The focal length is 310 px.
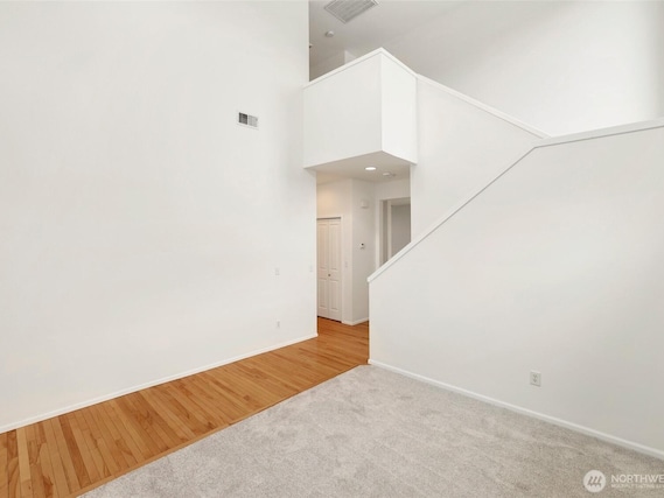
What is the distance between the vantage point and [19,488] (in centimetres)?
182

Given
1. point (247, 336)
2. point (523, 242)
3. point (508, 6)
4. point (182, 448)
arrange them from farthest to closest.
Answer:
point (508, 6) → point (247, 336) → point (523, 242) → point (182, 448)

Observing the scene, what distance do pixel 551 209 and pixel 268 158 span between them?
131 inches

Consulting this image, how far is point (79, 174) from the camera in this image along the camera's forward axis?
8.92 ft

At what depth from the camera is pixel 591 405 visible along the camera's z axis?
7.97ft

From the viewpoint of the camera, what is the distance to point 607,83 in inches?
170

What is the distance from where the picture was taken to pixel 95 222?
281cm

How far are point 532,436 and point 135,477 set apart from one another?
9.31ft

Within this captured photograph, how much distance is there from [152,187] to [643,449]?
469 cm

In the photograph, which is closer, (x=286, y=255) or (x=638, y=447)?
(x=638, y=447)

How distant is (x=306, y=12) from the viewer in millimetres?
4852

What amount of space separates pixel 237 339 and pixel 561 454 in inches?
133

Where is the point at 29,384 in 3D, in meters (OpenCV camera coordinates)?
(-2.61, 1.17, 2.49)

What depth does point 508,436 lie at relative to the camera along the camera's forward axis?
2402 mm

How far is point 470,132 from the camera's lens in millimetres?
4166

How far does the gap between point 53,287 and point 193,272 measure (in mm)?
1262

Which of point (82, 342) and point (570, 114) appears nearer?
point (82, 342)

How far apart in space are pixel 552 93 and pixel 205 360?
6.20m

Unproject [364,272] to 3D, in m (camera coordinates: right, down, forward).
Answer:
(0.62, 0.46, 6.08)

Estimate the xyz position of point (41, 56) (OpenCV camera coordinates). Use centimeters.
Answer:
(-251, -166, 251)

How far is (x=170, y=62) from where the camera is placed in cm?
331

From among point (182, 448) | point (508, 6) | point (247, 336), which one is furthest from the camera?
point (508, 6)

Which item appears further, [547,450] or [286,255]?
[286,255]
